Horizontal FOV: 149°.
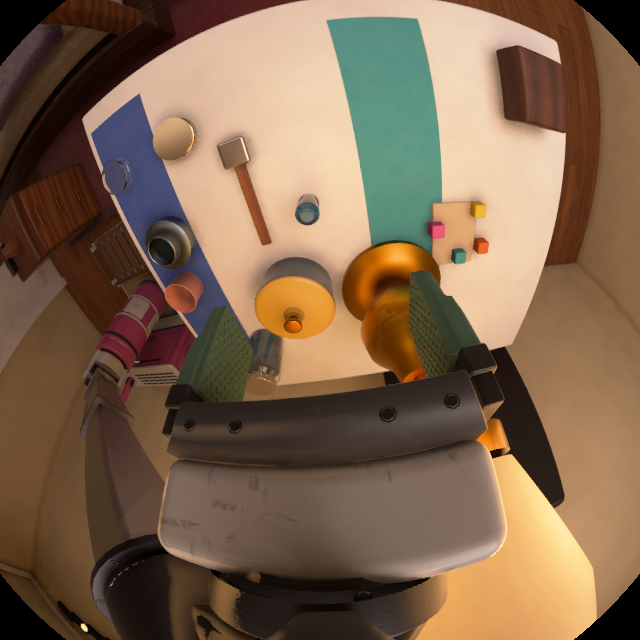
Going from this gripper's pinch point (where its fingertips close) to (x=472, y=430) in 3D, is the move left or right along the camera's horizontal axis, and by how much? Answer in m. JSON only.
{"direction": "right", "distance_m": 0.037}

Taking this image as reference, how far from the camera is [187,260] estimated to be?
472 millimetres

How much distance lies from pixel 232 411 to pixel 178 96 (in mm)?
521

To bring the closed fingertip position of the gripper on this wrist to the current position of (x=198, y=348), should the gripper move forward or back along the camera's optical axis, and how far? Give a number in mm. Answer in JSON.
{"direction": "back", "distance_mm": 29}

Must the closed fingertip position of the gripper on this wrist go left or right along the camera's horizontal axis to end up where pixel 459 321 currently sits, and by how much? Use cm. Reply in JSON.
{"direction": "right", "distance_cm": 5.1}

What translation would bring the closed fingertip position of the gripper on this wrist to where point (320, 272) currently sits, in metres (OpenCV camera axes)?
(0.000, -0.095, 0.370)

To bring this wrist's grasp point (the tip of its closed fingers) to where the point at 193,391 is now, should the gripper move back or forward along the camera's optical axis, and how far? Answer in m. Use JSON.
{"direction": "back", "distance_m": 0.043}

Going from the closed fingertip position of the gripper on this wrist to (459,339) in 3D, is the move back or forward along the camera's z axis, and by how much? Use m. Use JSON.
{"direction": "back", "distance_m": 0.055}

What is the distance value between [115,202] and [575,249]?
286.1cm

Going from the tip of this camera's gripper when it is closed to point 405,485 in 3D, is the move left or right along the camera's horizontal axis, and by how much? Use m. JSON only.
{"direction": "right", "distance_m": 0.018}

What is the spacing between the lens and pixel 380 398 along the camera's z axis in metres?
0.062

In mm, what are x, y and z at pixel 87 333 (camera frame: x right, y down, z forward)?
(-2392, 139, 1729)

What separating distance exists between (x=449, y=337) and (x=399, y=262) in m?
0.434

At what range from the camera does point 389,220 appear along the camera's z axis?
0.452 m

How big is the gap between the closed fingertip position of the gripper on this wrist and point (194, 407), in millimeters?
80

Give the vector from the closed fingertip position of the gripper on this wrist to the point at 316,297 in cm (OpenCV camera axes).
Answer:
(-0.8, -4.1, 34.4)

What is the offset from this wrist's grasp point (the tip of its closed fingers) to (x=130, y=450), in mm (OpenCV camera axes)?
(-205, 143, 52)

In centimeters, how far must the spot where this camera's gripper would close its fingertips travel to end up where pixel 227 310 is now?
5.1

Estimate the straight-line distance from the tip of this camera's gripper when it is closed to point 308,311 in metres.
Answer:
0.362

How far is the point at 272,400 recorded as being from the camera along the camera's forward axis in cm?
6.9
